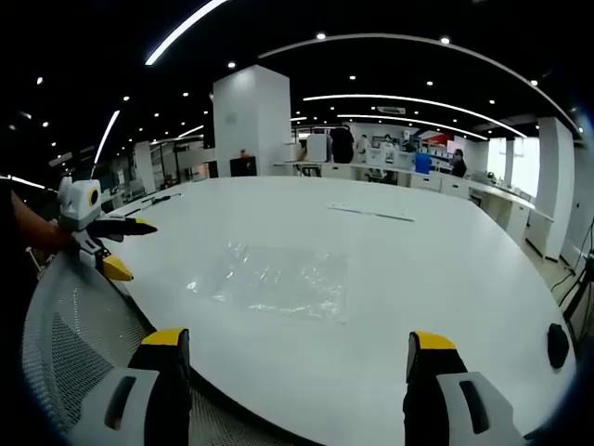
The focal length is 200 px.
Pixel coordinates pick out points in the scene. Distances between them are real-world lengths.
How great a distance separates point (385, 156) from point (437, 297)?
8.768ft

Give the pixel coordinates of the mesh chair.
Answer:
[74,344]

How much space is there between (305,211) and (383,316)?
0.446m

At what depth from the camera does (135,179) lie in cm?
382.8

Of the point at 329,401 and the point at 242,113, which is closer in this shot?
the point at 329,401

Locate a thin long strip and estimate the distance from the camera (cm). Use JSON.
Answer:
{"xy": [368, 213], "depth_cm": 58.9}

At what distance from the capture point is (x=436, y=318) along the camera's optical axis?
0.206 metres

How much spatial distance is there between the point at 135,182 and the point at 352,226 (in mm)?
5816

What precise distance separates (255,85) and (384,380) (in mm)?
3423

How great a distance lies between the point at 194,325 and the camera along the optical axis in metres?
0.220

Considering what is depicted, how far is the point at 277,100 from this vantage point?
2810 mm

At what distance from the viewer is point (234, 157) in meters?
2.913

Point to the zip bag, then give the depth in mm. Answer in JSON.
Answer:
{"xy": [276, 282], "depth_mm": 306}

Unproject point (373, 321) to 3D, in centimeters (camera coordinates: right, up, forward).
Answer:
(9.6, -10.4, 22.3)

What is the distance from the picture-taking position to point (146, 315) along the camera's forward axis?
0.725ft

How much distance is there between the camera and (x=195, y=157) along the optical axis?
535.0 cm

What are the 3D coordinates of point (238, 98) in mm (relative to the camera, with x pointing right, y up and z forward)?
(-965, 2269, 2487)

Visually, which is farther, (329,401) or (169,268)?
(169,268)

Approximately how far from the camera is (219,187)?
3.835 ft
